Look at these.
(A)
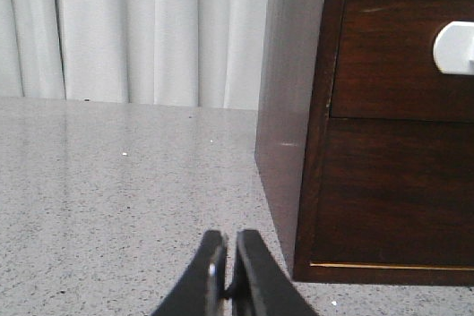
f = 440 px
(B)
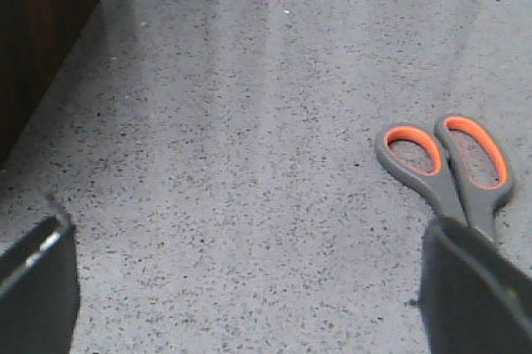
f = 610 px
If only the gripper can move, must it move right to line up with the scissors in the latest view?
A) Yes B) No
A)
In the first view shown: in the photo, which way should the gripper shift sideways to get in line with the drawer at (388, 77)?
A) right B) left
A)
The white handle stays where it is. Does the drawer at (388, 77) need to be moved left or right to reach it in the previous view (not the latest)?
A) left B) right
B)
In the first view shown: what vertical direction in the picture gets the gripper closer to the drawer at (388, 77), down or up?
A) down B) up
B)
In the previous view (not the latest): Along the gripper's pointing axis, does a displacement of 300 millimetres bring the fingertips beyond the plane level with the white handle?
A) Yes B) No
A)
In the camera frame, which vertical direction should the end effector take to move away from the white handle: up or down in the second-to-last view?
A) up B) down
B)
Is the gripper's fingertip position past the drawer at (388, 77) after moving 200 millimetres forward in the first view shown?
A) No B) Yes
B)
